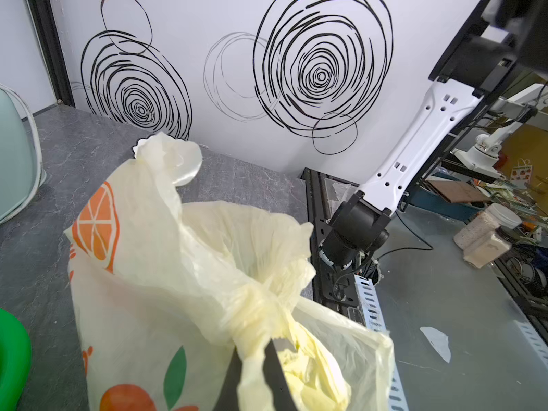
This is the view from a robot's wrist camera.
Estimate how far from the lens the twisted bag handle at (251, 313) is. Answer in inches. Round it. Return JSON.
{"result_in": 3}
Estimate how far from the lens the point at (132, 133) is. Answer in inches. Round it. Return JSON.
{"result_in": 23}
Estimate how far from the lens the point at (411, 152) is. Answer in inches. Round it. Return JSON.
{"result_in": 15}
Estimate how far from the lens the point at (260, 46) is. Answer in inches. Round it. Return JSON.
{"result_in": 21}
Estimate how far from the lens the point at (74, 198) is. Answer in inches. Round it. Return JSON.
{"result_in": 15}
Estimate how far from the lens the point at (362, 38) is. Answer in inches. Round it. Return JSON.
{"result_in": 21}
